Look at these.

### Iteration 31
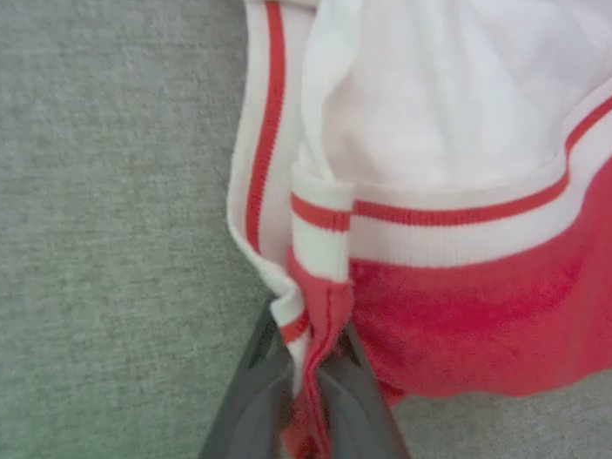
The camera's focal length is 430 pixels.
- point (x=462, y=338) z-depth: 9.5 centimeters
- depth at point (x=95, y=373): 8.6 centimeters

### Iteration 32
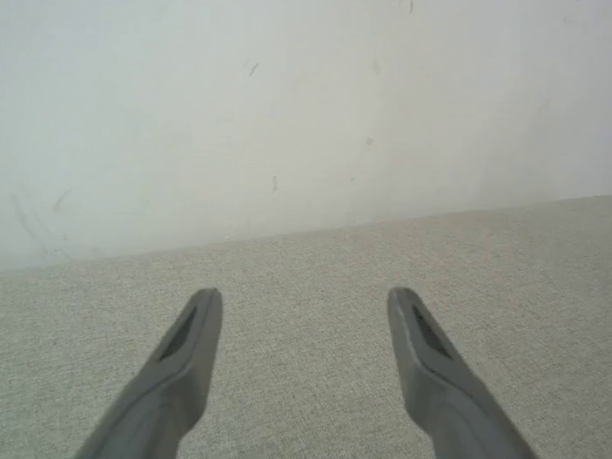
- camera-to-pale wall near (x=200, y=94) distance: 44.3 centimeters
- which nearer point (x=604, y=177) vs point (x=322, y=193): point (x=322, y=193)
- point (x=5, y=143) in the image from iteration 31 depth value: 8.8 centimeters
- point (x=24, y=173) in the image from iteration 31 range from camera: 8.8 centimeters
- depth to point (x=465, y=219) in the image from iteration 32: 44.4 centimeters
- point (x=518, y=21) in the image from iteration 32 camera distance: 54.5 centimeters
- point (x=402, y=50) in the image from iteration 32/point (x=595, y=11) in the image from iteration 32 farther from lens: point (x=595, y=11) in the image from iteration 32
